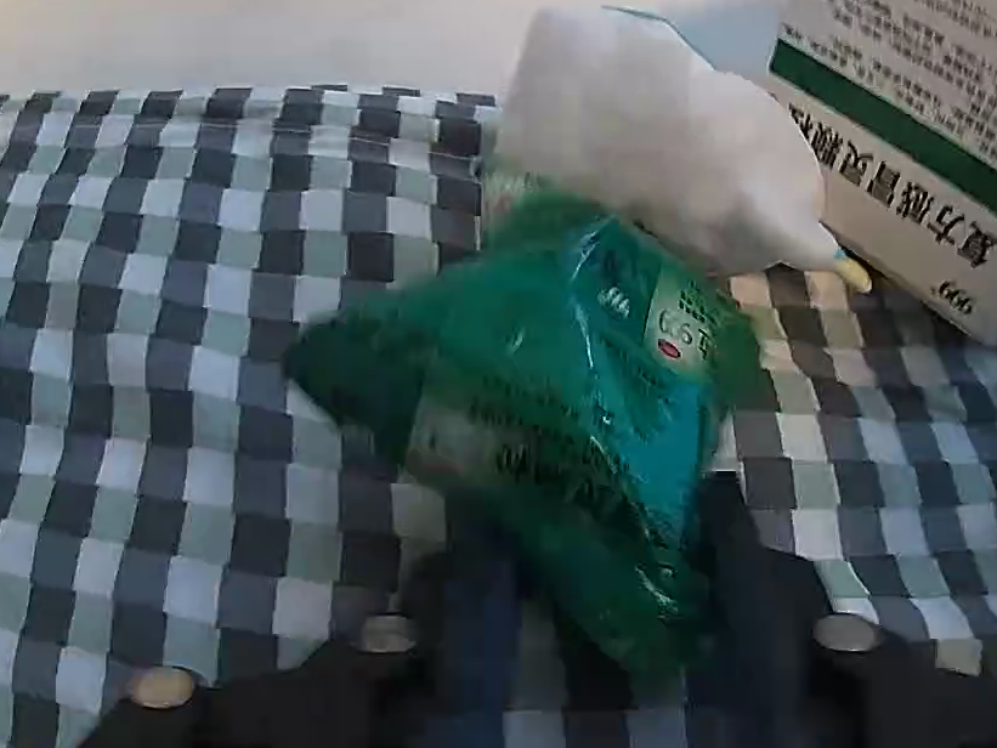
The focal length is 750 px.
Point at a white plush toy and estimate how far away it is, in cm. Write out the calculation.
Position in the image: (639, 129)
Edge pixels: (520, 59), (820, 215)
Size in pixels = sqrt((820 - 520)^2 + (215 - 59)^2) = 338 px
Physical size ≈ 6.2 cm
Distance from the camera = focal length * physical size / size in pixels = 750 * 6.2 / 338 = 13.8 cm
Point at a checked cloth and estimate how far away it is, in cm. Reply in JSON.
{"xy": [30, 385], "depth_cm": 10.9}
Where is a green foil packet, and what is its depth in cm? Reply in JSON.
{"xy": [543, 395], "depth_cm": 9.0}
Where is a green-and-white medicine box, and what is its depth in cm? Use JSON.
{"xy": [980, 129], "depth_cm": 12.6}
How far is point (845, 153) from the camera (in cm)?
14.9
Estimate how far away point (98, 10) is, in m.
0.182
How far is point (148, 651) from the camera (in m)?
0.092
